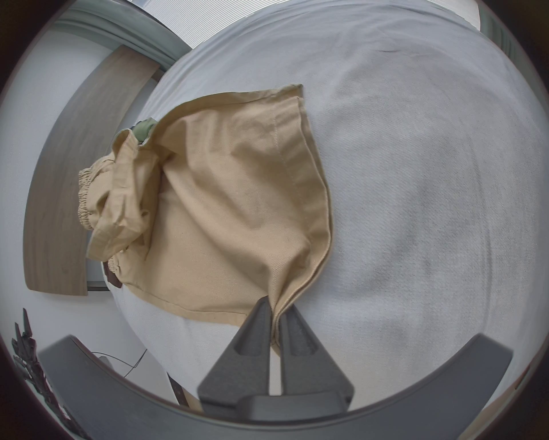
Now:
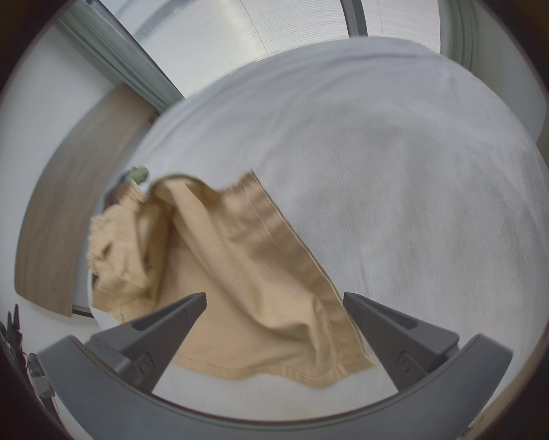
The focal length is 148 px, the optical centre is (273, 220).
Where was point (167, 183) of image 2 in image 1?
moved
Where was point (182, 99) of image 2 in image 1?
[191, 47]
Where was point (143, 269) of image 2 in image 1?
moved
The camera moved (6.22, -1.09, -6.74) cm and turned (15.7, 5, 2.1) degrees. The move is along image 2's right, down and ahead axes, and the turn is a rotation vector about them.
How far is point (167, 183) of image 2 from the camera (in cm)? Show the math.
Same point in image 1: it moved, so can't triangulate
Depth ~ 14.0 cm
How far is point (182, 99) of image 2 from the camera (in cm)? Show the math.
Same point in image 1: (191, 47)
Lens distortion: too large to triangulate
Depth ~ 83.3 cm
